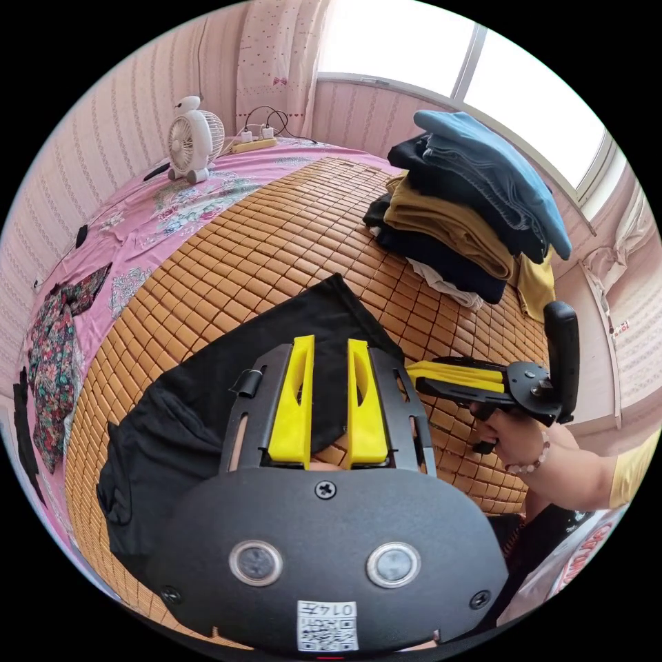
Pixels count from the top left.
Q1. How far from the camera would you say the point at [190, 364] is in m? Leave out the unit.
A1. 0.190

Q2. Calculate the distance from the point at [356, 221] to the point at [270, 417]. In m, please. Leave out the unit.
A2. 0.356

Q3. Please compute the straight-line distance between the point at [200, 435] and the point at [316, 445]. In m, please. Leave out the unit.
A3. 0.125

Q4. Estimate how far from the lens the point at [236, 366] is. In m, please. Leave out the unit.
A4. 0.199

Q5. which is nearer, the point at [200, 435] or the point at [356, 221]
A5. point at [200, 435]

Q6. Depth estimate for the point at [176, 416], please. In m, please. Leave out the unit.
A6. 0.164

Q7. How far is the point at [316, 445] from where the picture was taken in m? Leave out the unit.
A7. 0.178

